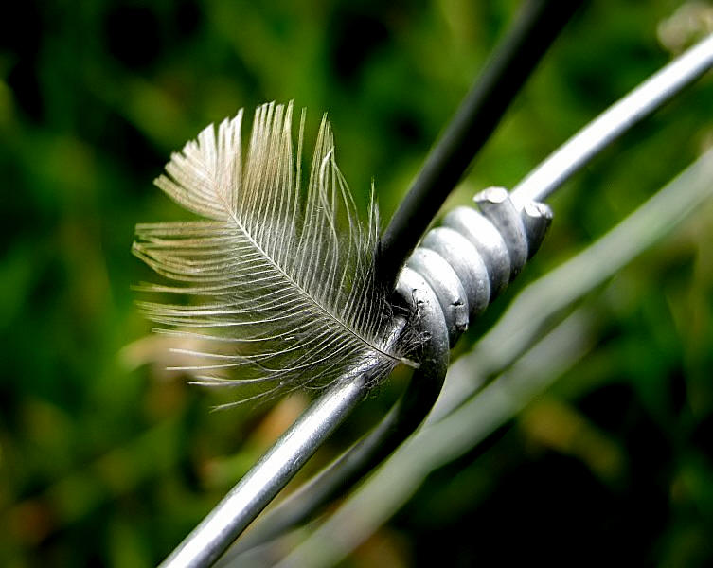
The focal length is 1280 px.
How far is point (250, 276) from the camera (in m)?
0.118
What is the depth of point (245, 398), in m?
0.121
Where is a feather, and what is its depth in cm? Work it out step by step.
Pixel: (269, 262)
Opposite edges: (209, 126), (323, 384)
Size in pixels = √((323 - 209)² + (384 - 126)²) = 282 px
Real size ≈ 2.6 cm
Distance from the camera = focal length × real size / size in pixels = 1280 × 2.6 / 282 = 11.8 cm
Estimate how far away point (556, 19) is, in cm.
8.6
